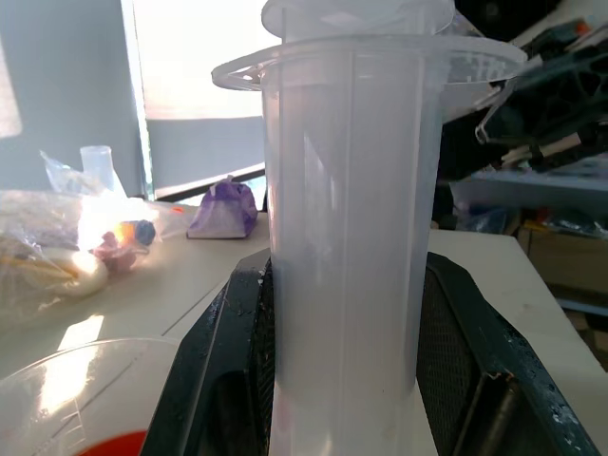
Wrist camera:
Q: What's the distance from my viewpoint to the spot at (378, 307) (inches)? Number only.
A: 3.0
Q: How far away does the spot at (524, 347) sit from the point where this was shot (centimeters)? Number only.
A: 6.2
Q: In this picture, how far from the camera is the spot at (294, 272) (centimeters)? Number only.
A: 7.8
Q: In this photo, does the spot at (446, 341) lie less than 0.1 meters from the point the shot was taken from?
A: Yes
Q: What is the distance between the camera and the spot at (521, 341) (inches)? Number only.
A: 2.5
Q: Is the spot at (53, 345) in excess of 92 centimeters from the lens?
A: No
